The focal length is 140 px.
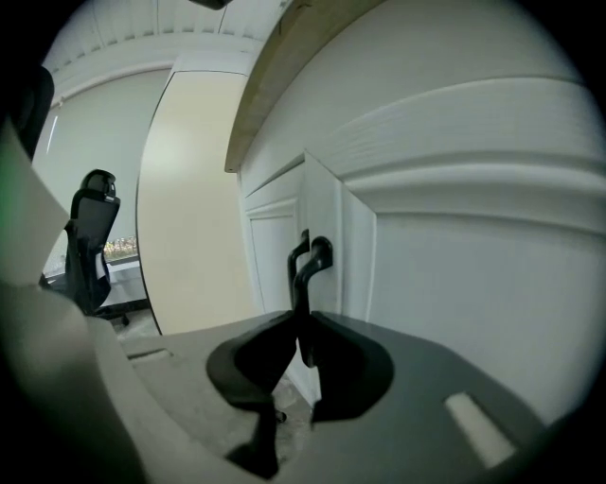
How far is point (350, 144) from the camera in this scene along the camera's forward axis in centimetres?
7.4

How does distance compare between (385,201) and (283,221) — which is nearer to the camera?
(385,201)

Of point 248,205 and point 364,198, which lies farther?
point 248,205

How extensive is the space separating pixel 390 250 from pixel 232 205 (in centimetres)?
65.4

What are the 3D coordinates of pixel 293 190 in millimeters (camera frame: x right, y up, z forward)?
(-10, 48, 131)

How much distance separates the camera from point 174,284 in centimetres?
45.0

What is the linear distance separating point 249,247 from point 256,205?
14.0cm

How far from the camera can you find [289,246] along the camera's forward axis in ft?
0.492

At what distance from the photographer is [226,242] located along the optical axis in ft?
1.861

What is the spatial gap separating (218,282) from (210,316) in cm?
15.5

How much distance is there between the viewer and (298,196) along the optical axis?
12.5 cm

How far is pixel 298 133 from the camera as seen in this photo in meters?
0.112

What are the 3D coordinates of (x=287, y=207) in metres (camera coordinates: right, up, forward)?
(-0.017, 0.034, 0.140)

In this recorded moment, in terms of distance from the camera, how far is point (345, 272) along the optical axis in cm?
8.8

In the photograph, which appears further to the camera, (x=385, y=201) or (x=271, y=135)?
(x=271, y=135)

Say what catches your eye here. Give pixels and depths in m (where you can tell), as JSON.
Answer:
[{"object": "white cabinet door", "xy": [454, 294]}, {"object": "black handle", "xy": [317, 260], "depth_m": 0.092}]

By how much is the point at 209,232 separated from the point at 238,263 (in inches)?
7.08

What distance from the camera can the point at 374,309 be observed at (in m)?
0.083
